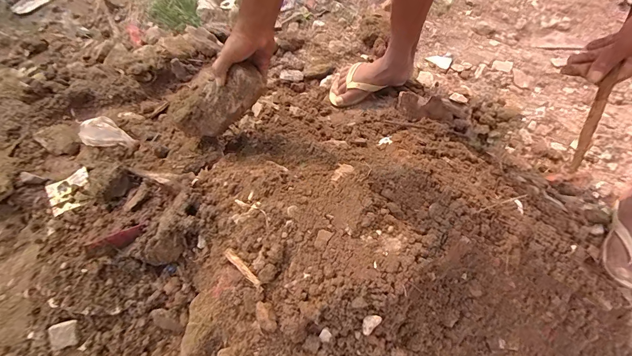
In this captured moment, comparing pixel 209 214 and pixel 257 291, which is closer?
pixel 257 291

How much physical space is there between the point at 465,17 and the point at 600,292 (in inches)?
35.35

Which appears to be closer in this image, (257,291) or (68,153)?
(257,291)

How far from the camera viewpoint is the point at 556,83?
91.2 cm

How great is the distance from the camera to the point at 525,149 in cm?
79.7

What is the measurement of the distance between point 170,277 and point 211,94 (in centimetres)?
33.3

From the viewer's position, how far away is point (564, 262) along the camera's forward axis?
54.0 cm

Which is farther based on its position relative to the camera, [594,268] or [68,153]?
[68,153]

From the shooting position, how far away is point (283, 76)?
0.928 meters

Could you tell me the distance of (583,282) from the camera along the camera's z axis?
0.553 metres

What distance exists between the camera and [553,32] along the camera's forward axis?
3.265 feet

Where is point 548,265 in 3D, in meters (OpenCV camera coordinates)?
(0.381, 0.144, 0.524)

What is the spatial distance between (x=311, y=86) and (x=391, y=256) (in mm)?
622

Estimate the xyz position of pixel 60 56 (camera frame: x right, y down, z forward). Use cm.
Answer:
(-84.0, -40.0, 104.9)

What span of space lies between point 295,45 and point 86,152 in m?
0.660

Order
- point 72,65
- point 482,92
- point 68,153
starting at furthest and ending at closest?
point 72,65
point 482,92
point 68,153

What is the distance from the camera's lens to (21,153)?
72.7 cm

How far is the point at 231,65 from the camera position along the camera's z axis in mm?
559

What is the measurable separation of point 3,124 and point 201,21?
66.4 centimetres

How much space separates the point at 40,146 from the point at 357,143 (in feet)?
2.412

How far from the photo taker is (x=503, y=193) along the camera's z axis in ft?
1.898

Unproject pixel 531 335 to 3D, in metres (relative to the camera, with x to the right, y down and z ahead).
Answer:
(0.364, 0.267, 0.540)

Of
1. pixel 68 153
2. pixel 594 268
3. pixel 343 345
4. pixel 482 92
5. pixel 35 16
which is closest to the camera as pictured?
pixel 343 345
